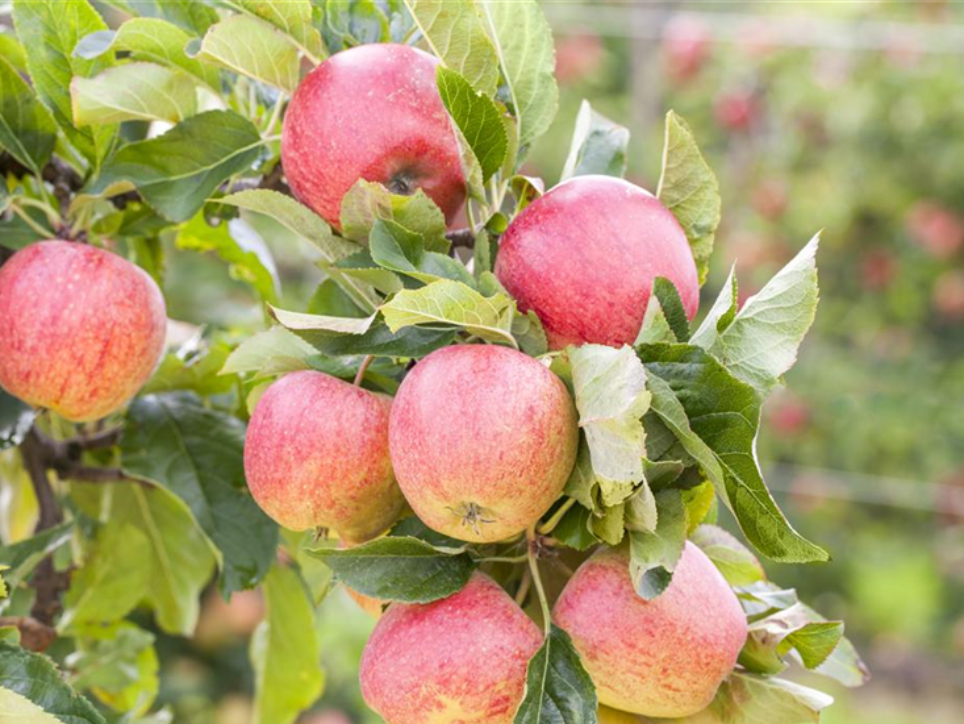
Give me the range from the camera to the green leaf at [723, 441]. Answer in centimeters. Format: JSON

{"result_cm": 64.9}

Longest side of the green leaf at [723, 441] — how long? Answer in centimeters. Format: JSON

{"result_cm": 8.6}

